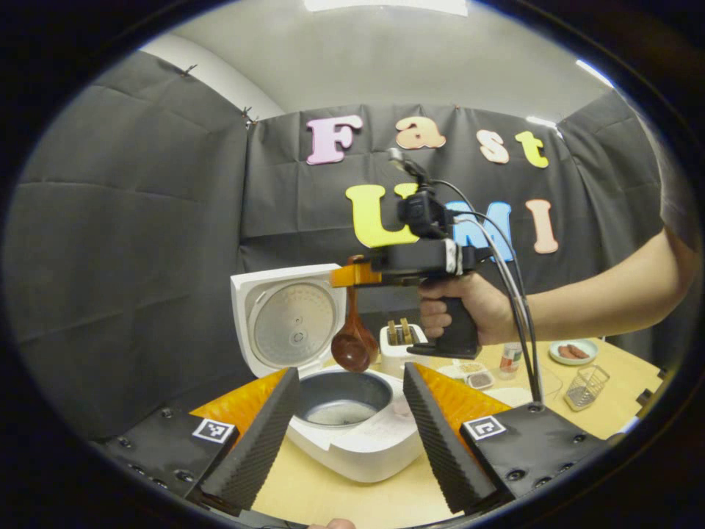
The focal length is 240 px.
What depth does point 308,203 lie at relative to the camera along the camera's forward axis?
39.84 inches

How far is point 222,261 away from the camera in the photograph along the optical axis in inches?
35.22

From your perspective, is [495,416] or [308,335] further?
[308,335]

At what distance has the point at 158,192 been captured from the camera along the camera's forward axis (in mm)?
568

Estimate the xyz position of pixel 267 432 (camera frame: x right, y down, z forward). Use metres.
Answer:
(-0.039, 0.087, 0.075)

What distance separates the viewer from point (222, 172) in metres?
0.886

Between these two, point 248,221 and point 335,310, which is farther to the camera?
point 248,221

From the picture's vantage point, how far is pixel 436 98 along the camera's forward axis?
6.076ft

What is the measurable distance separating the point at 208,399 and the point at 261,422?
3.125 feet

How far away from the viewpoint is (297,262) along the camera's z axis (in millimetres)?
1020

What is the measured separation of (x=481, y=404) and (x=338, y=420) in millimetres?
523

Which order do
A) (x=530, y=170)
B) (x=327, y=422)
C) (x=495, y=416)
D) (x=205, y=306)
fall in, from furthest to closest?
(x=530, y=170), (x=205, y=306), (x=327, y=422), (x=495, y=416)

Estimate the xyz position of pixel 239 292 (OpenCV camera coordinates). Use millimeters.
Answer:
(-182, 50, 344)

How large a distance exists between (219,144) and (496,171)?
138.7 centimetres

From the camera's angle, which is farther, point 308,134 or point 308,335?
point 308,134

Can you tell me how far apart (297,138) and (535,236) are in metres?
1.373

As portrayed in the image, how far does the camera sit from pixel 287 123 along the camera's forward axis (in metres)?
1.022

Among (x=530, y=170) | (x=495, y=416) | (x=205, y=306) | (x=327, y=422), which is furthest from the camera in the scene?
(x=530, y=170)

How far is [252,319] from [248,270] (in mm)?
724

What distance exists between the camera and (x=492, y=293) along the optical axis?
226 mm

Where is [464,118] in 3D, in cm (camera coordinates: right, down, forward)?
(62.9, -92.9, 95.4)

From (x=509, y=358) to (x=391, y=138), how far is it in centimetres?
117.2

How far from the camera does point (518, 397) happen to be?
1.394ft
